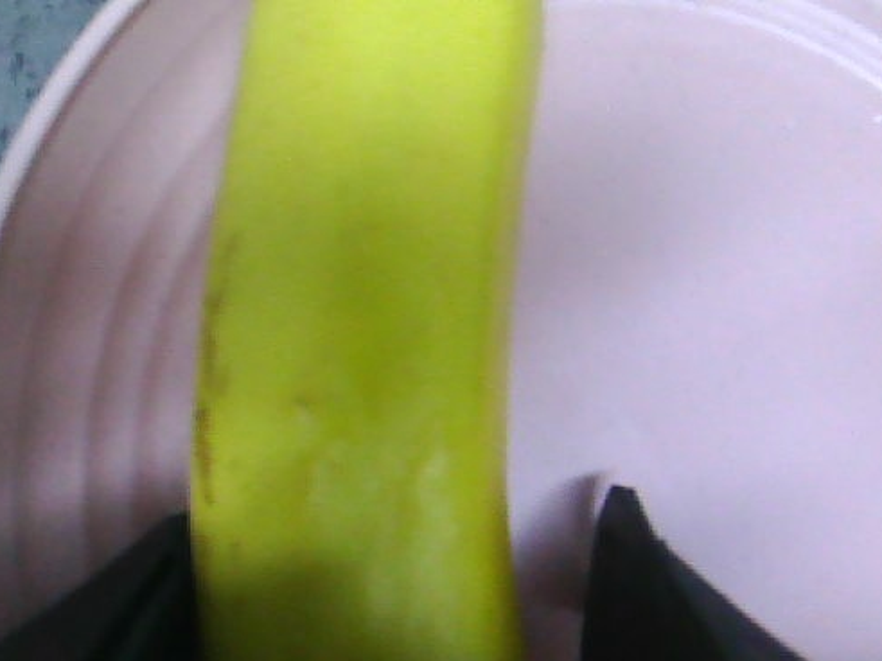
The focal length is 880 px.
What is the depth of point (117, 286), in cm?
12.1
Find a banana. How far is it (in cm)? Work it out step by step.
Position in the image: (369, 451)
Endpoints: (194, 446), (504, 425)
Size in the image = sqrt((504 - 194)**2 + (446 - 425)**2) = 311 px
Actual size ~ 3.5 cm
Depth = focal length * actual size / size in the image = 880 * 3.5 / 311 = 9.9 cm
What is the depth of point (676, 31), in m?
0.143
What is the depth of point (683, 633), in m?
0.096
